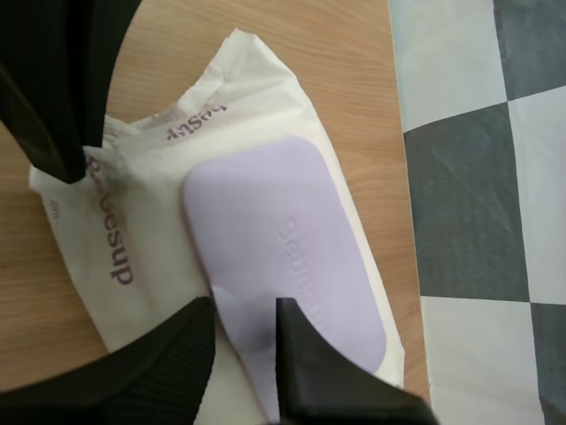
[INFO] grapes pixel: no grapes visible
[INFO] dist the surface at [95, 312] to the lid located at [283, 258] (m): 0.083
